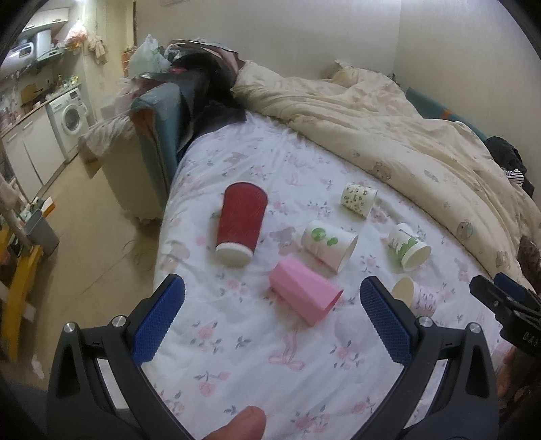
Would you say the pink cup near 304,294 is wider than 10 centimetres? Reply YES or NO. NO
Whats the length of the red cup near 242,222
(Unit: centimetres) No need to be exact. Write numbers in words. Fourteen centimetres
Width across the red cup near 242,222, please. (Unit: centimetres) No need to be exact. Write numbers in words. Seven centimetres
